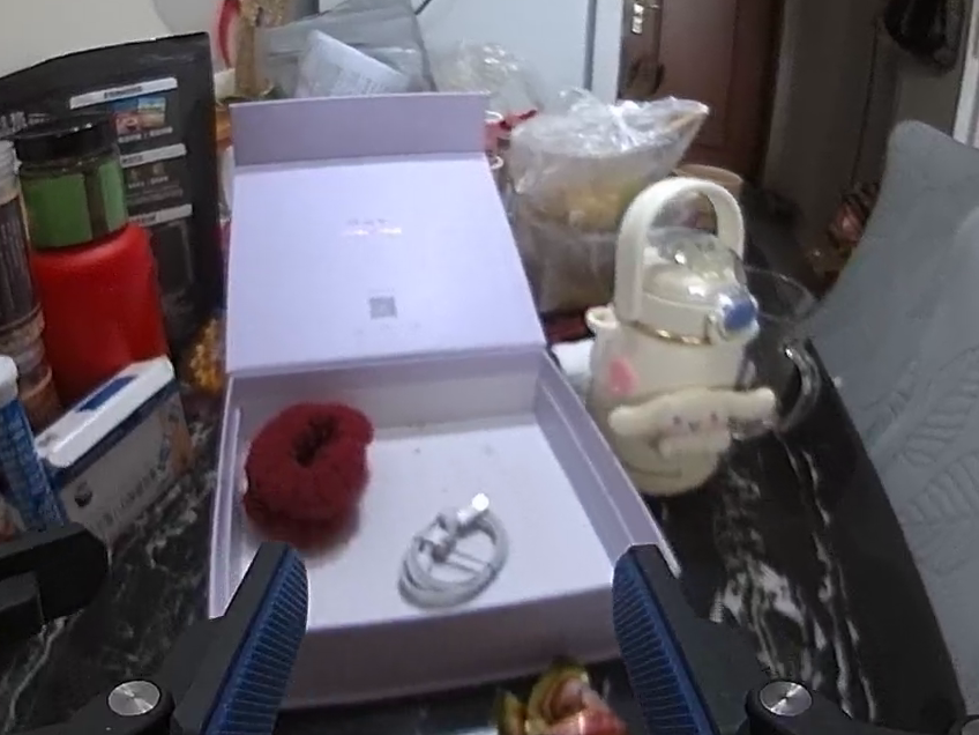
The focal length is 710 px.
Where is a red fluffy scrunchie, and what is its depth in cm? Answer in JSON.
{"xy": [304, 469], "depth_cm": 39.1}
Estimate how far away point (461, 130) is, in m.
0.600
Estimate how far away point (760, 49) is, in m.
3.416
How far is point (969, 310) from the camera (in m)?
0.478
